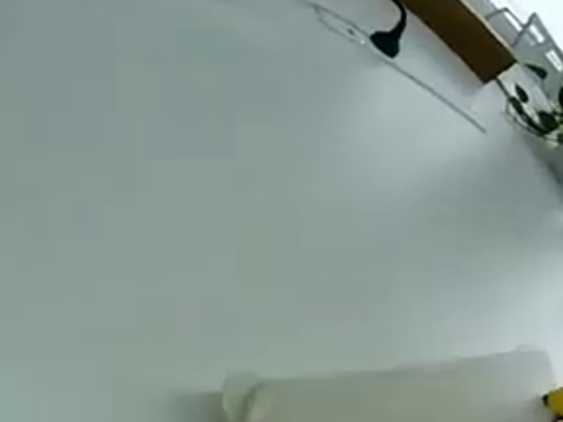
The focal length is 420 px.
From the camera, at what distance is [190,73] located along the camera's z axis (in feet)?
0.742

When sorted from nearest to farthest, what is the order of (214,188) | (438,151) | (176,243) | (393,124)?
(176,243) → (214,188) → (393,124) → (438,151)

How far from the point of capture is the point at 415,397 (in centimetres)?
13.4

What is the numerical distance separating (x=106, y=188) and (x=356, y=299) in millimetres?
126

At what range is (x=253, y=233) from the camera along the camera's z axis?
7.25 inches

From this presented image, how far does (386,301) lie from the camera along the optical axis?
209 mm

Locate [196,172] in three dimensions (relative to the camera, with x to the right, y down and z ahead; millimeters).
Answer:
(-38, -18, 186)

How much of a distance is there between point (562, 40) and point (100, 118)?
3.656m

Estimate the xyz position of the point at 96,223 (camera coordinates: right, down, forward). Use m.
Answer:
(-0.069, 0.002, 0.145)

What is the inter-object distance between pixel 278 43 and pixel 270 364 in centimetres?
24.6

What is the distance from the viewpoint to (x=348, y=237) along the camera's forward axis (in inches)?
8.66

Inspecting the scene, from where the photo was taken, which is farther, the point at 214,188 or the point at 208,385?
the point at 214,188

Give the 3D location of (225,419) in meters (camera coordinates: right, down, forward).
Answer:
(-0.020, 0.070, 0.128)

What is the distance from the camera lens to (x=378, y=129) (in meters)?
0.316

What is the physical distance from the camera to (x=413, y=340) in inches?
8.02

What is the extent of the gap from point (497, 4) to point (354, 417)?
4.360 m

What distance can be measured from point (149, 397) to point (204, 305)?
0.042 metres

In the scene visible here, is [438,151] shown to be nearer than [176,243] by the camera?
No

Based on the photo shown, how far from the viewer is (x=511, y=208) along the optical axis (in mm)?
428

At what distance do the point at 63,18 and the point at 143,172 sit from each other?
12.3cm

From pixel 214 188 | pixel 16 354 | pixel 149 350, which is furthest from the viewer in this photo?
pixel 214 188

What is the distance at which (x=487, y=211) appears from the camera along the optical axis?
36.9 cm

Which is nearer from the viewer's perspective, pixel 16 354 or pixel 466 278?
pixel 16 354
